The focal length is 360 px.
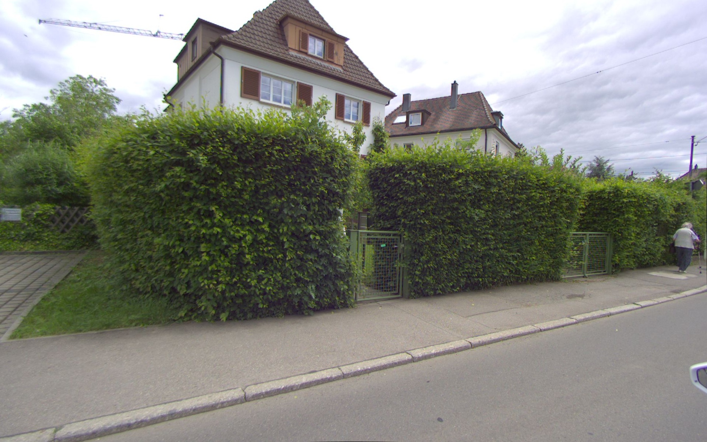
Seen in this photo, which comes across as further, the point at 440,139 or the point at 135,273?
the point at 440,139

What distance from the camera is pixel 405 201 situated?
21.5 ft

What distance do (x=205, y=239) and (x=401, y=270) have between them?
3397 mm

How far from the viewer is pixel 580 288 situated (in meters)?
8.02

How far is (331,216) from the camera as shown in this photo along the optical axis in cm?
558

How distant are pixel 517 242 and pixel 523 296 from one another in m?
1.40

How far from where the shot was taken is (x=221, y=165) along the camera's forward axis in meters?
4.59

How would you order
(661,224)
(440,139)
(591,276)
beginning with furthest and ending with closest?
(661,224) > (591,276) > (440,139)

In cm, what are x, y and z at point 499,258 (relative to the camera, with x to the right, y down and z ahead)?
(303, 71, 768)

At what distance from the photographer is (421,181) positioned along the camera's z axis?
6.38 metres

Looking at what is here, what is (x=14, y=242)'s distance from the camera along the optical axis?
30.5 feet

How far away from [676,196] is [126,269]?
15.5 m

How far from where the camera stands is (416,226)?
6554 mm

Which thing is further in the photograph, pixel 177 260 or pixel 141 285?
pixel 141 285

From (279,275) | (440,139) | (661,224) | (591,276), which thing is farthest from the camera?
(661,224)

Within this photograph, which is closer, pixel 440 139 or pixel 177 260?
pixel 177 260

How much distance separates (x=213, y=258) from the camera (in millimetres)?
4694

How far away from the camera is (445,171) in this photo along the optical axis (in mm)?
6528

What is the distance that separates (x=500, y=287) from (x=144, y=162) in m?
6.71

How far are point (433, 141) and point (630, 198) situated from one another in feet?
25.6

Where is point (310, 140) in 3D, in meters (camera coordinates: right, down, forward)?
(-0.67, -1.16, 5.26)

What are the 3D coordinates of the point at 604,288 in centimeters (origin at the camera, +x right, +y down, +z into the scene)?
(568, 142, 829)

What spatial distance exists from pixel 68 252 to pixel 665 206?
56.8 feet
